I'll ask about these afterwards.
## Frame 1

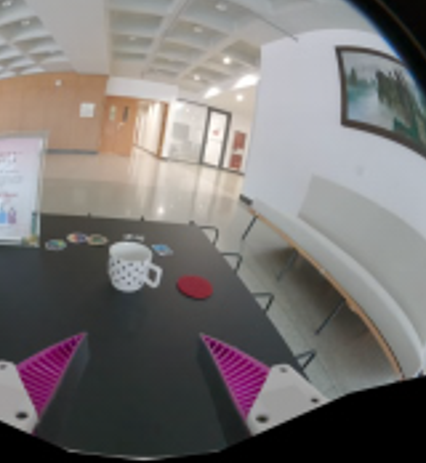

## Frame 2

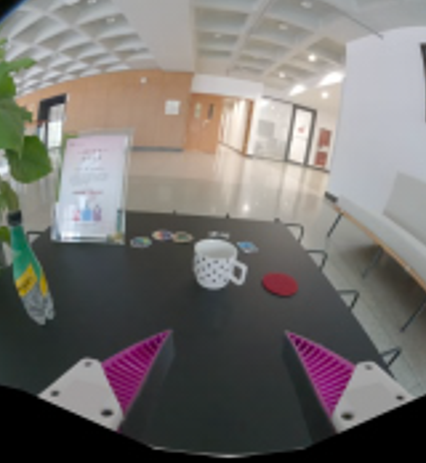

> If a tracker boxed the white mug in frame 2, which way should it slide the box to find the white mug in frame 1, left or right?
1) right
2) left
2)
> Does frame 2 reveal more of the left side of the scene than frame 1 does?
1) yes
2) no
1)
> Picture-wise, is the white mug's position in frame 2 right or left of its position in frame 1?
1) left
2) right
2)
